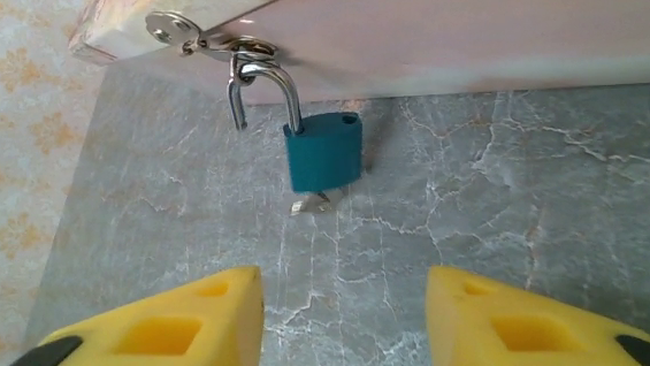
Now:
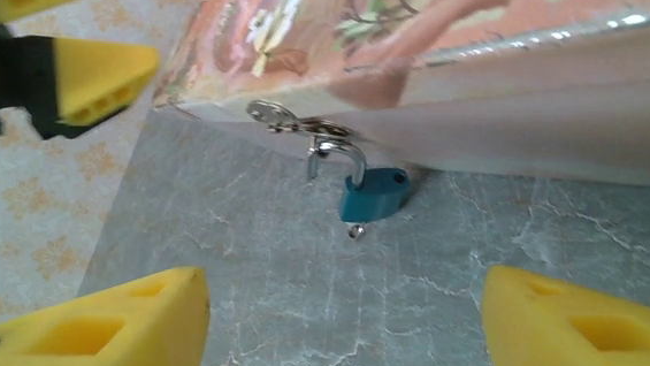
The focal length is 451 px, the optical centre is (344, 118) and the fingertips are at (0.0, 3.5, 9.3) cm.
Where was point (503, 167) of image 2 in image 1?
[460, 82]
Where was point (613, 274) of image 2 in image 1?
[586, 191]
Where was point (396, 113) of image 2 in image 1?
[312, 9]
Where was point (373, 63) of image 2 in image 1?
out of view
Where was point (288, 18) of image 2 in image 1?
out of view
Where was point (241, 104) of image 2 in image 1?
[139, 21]
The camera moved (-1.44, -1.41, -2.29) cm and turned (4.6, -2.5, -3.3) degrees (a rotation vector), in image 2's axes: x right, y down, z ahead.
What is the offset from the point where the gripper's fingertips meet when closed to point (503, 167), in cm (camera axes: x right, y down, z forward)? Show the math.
Same point in image 1: (460, 82)
Lens distortion: small
Without the rotation = (460, 82) rotated by (-4.6, 2.5, 3.3) degrees = (482, 125)
Shift in y = 125 - 167 = -42 px
Pixels from centre = 125 - 118 = 7 px
Depth = (focal length * move down - pixels from centre * move ahead) / shift = (451 * (-1.41) - 7 * (-2.29)) / (-42) = (-635.91 - (-16.03)) / (-42) = -619.88 / (-42) = 14.8 cm
Right of the camera = (x - centre x) * depth / focal length = (503 - 344) * 14.8 / 451 = 5.2 cm
Down from the camera = (y - centre y) * depth / focal length = (167 - 118) * 14.8 / 451 = 1.6 cm
From the fingertips = (right, down, depth) - fingertips = (5.2, 1.6, 14.8) - (0.0, 3.5, 9.3) = (5.2, -1.9, 5.5) cm
Between the fingers? no
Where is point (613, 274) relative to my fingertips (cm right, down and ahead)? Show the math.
Same point in image 1: (586, 191)
Lens distortion: small
Without the rotation = (586, 191) rotated by (-4.6, 2.5, 3.3) degrees = (611, 246)
Shift in y = 246 - 274 = -28 px
Pixels from centre = 246 - 118 = 128 px
Depth = (focal length * move down - pixels from centre * move ahead) / shift = (451 * (-1.41) - 128 * (-2.29)) / (-28) = (-635.91 - (-293.12)) / (-28) = -342.79 / (-28) = 12.2 cm
Right of the camera = (x - centre x) * depth / focal length = (613 - 344) * 12.2 / 451 = 7.3 cm
Down from the camera = (y - centre y) * depth / focal length = (274 - 118) * 12.2 / 451 = 4.2 cm
From the fingertips = (right, down, depth) - fingertips = (7.3, 4.2, 12.2) - (0.0, 3.5, 9.3) = (7.3, 0.7, 2.9) cm
Between the fingers? no
